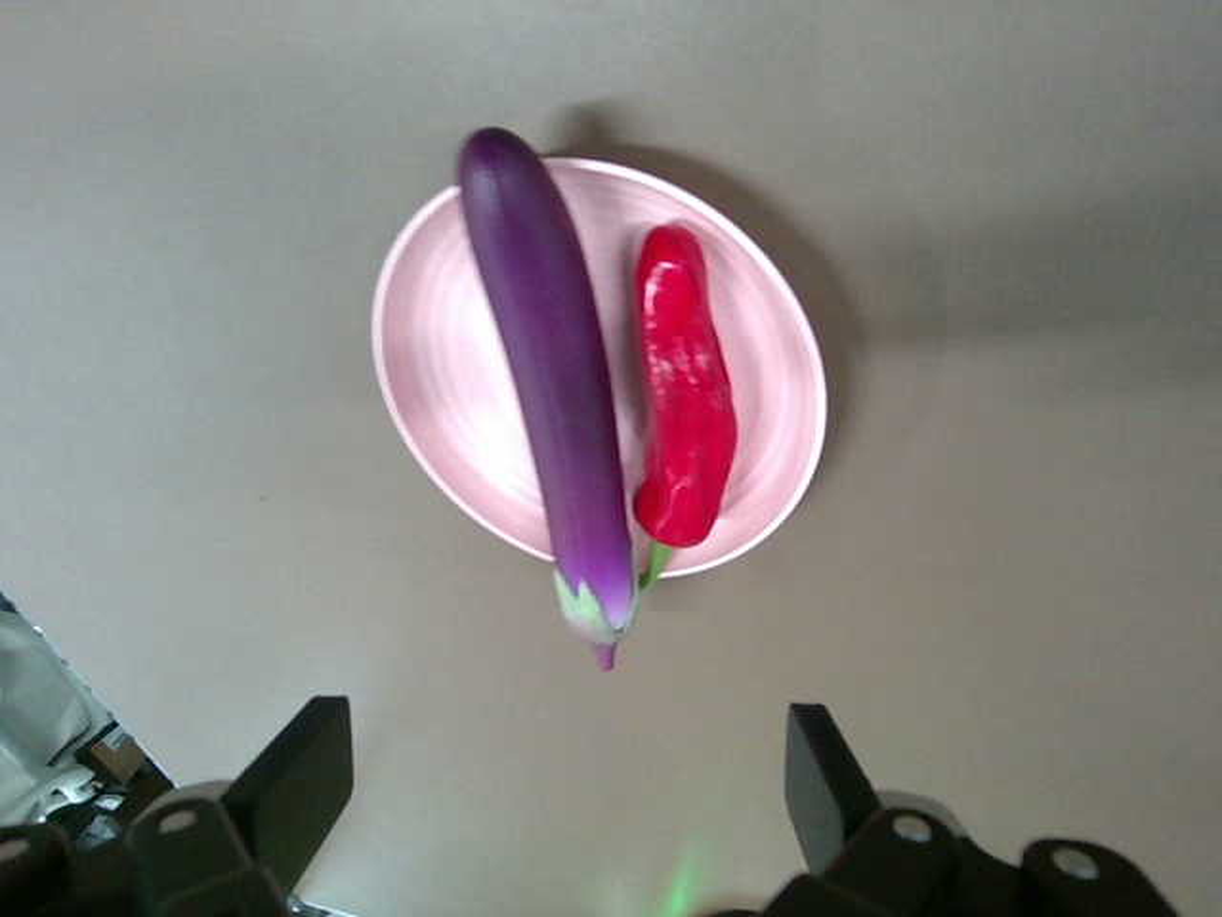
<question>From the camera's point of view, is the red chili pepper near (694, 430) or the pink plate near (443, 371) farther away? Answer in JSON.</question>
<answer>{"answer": "pink plate"}</answer>
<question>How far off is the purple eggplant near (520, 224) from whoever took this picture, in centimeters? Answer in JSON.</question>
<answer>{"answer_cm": 23.8}</answer>
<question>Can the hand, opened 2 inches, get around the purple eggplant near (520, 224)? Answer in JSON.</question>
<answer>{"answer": true}</answer>
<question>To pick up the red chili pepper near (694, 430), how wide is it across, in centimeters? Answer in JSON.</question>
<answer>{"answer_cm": 3.2}</answer>
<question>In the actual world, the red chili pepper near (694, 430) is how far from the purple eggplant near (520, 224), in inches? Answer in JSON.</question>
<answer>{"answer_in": 3.9}</answer>
